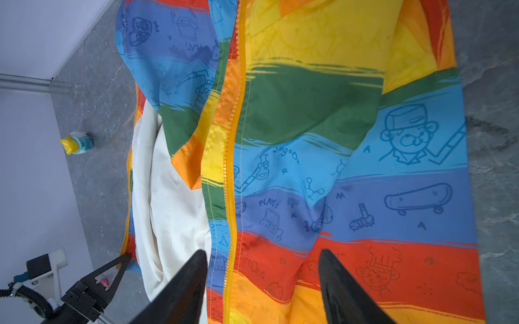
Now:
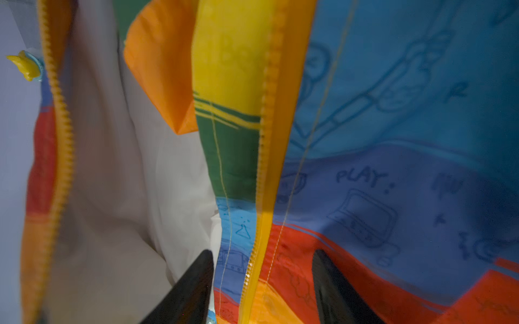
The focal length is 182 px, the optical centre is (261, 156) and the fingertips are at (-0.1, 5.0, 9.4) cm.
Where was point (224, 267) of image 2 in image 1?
[213, 269]
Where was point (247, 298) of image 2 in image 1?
[227, 288]
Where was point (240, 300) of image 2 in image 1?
[223, 292]
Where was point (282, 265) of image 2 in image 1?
[244, 256]
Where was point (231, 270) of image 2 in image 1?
[217, 270]
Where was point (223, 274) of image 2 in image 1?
[212, 274]
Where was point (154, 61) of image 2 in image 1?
[184, 162]
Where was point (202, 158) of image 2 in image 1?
[200, 201]
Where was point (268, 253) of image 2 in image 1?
[237, 251]
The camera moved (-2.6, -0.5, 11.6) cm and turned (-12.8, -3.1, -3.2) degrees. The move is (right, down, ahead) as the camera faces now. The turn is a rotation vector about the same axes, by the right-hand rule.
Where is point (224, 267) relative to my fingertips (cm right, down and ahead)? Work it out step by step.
Same point in image 1: (213, 269)
Lens distortion: small, but non-square pixels can throw off triangulation
Estimated depth ≈ 11.8 cm
Right of the camera ≈ -2.4 cm
Down from the camera ≈ 6.8 cm
Offset = (right, down, depth) - fingertips = (-2.4, 6.8, 11.8) - (-0.1, 5.0, 9.4) = (-2.3, 1.8, 2.4) cm
Between the fingers? no
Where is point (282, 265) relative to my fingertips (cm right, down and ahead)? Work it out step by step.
Same point in image 1: (244, 256)
Lens distortion: small, but non-square pixels can throw off triangulation
Estimated depth ≈ 10.0 cm
Right of the camera ≈ 1.1 cm
Down from the camera ≈ 5.6 cm
Offset = (right, down, depth) - fingertips = (1.1, 5.6, 10.0) - (-0.1, 5.0, 9.4) = (1.2, 0.6, 0.6) cm
Between the fingers? yes
